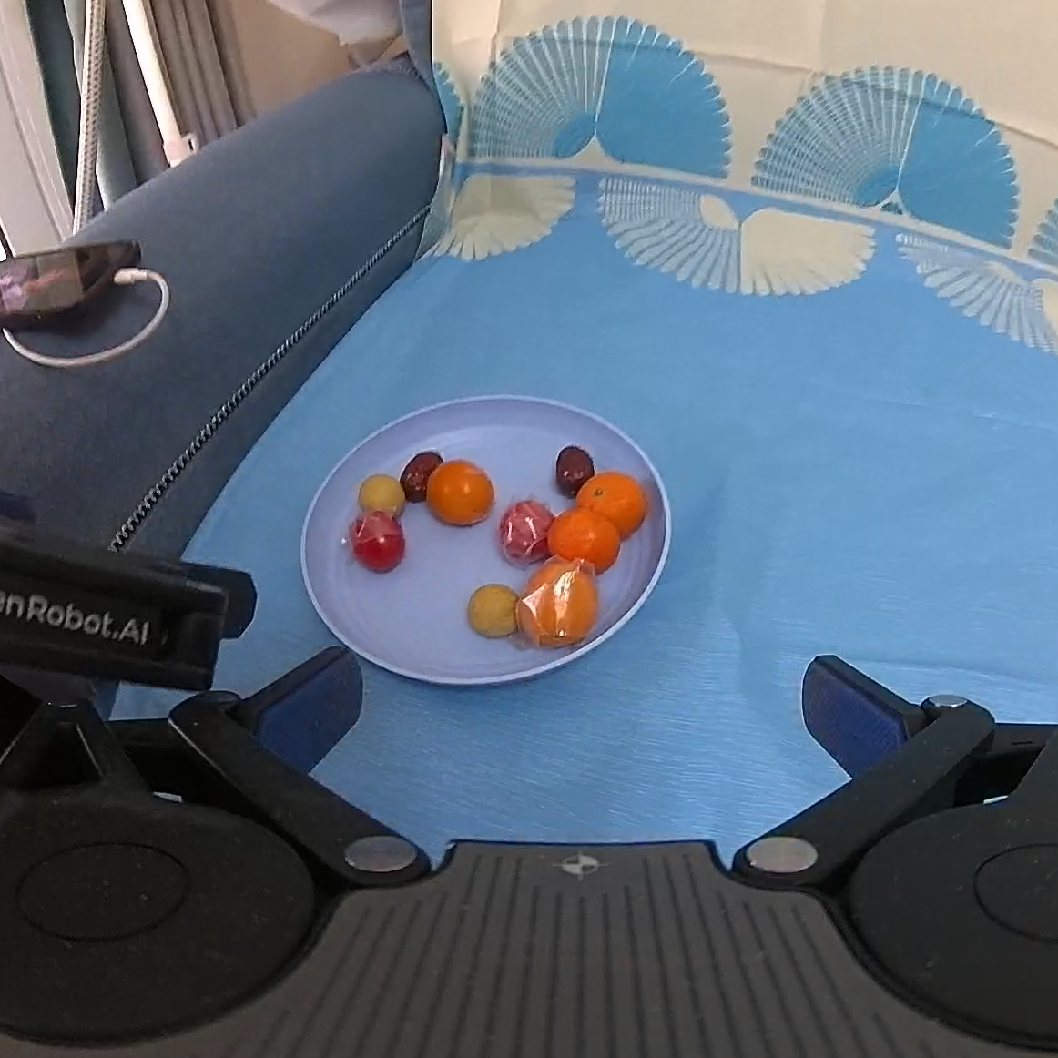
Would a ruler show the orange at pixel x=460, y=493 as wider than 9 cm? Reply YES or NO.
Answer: NO
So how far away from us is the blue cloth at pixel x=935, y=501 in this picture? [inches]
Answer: Along the camera's viewing axis, the blue cloth at pixel x=935, y=501 is 15.3 in out.
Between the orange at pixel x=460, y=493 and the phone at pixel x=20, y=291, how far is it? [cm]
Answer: The distance separating the phone at pixel x=20, y=291 and the orange at pixel x=460, y=493 is roughly 31.3 cm.
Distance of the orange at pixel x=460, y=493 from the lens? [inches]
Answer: Along the camera's viewing axis, the orange at pixel x=460, y=493 is 14.7 in out.
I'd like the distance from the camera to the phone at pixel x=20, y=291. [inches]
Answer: The camera is separated from the phone at pixel x=20, y=291 by 11.6 in.
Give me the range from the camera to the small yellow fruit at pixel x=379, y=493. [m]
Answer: In camera coordinates, the small yellow fruit at pixel x=379, y=493 has a depth of 0.383 m.
